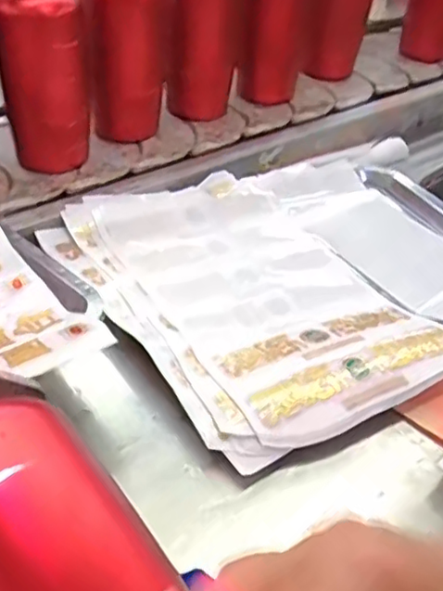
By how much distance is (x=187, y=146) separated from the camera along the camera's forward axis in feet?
2.39

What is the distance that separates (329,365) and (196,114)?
0.44 m

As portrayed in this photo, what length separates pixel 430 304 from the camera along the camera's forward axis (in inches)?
23.11

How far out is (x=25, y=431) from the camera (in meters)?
0.27

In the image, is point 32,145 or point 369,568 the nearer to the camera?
point 369,568

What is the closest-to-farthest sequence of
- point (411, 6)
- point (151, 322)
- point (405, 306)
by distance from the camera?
point (151, 322) → point (405, 306) → point (411, 6)

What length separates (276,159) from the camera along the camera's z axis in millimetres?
737

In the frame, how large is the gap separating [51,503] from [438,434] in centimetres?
29.8

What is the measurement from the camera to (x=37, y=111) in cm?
63.0

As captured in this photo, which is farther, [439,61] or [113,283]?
[439,61]

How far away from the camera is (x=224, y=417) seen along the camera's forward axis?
1.393 feet

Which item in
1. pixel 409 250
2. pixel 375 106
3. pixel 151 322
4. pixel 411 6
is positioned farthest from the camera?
pixel 411 6

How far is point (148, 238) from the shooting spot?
59.5cm

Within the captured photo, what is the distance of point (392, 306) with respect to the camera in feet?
1.81

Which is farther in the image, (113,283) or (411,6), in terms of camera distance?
(411,6)

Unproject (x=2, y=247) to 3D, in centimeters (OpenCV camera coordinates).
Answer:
(-16.8, -3.7, 48.8)

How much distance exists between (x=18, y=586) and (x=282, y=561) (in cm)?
10.8

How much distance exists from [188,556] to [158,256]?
0.28 metres

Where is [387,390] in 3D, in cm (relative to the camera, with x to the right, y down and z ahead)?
(11.8, 6.8, 45.7)

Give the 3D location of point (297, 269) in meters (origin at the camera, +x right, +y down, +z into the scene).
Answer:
(0.070, -0.024, 0.596)

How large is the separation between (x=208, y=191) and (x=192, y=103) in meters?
0.18

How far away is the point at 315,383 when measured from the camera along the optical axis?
448 mm

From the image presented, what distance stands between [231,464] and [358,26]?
710mm
